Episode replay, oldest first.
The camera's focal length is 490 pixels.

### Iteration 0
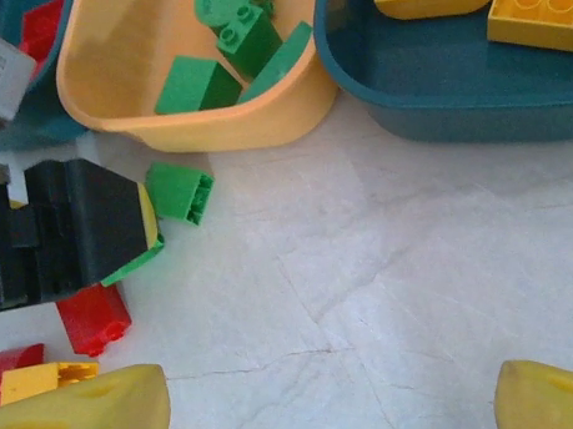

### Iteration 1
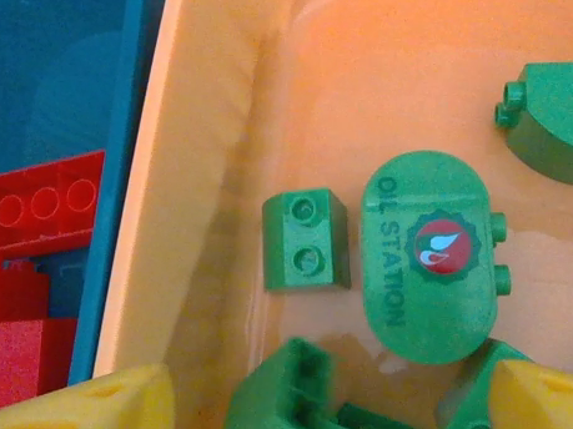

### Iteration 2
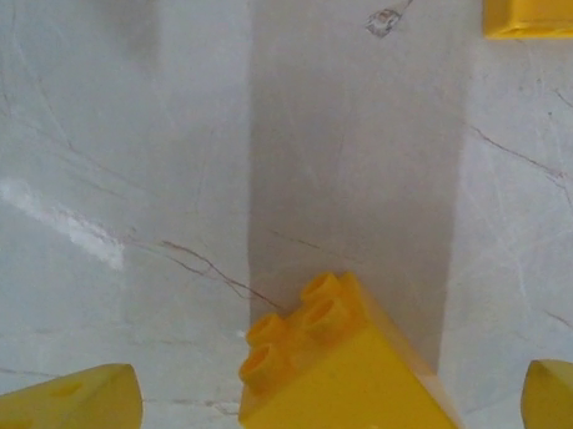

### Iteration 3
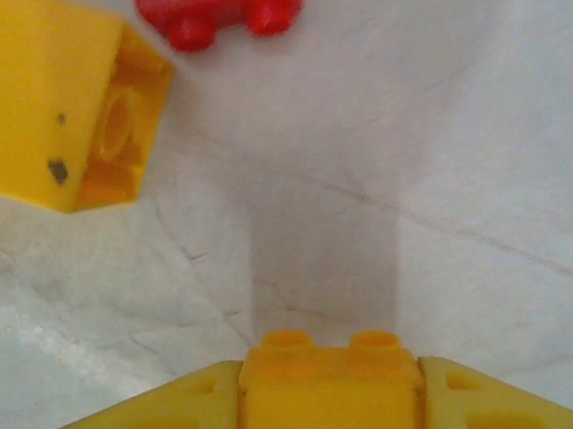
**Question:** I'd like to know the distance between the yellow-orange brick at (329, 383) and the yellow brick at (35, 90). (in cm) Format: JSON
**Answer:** {"value_cm": 6.4}

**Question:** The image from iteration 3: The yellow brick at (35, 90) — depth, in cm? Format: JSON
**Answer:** {"value_cm": 7.6}

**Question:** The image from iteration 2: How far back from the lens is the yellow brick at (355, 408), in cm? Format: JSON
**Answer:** {"value_cm": 9.3}

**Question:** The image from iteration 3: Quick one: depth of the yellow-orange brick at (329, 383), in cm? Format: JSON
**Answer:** {"value_cm": 7.9}

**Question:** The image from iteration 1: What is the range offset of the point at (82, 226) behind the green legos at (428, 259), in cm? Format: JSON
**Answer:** {"value_cm": 5.1}

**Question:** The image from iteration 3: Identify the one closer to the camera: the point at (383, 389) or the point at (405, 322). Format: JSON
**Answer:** {"value": "point at (383, 389)"}

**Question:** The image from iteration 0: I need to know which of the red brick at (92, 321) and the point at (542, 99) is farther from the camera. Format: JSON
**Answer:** {"value": "red brick at (92, 321)"}

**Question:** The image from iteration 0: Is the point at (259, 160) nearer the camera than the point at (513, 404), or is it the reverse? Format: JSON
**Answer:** {"value": "point at (513, 404)"}

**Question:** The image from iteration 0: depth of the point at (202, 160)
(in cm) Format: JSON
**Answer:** {"value_cm": 31.4}

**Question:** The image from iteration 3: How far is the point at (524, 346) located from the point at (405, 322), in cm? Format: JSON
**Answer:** {"value_cm": 2.9}

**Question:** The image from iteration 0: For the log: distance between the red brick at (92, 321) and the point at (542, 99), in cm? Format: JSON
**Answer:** {"value_cm": 26.1}

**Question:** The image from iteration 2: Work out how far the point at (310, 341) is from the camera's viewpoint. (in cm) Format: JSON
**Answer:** {"value_cm": 9.8}

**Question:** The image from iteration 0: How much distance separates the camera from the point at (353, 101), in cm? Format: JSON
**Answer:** {"value_cm": 28.5}

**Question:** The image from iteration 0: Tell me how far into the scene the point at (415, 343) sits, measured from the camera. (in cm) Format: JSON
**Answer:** {"value_cm": 23.5}

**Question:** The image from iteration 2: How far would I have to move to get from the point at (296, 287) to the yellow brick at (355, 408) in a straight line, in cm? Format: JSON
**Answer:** {"value_cm": 3.5}

